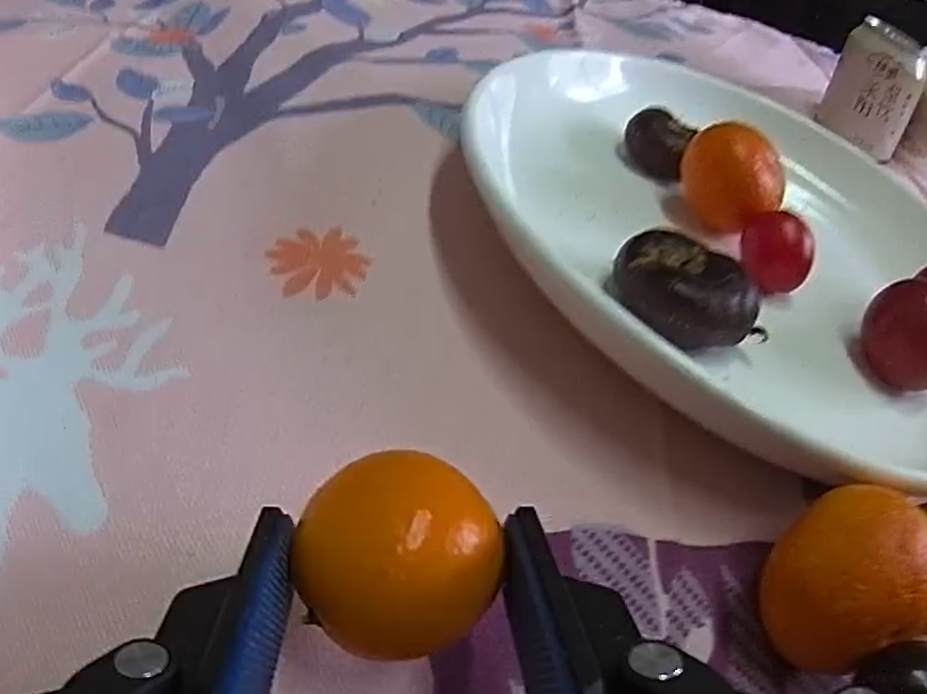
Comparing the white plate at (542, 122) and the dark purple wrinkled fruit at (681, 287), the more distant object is the white plate.
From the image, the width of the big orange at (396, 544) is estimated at 33 mm.
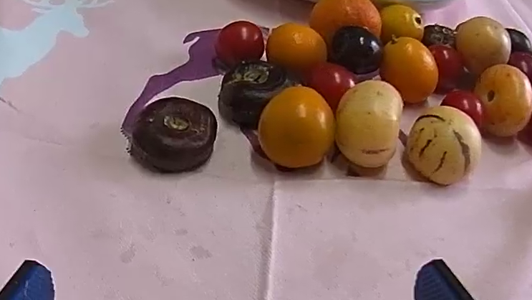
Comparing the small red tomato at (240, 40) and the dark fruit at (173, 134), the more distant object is the small red tomato.
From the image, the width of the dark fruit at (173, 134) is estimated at 40 mm.
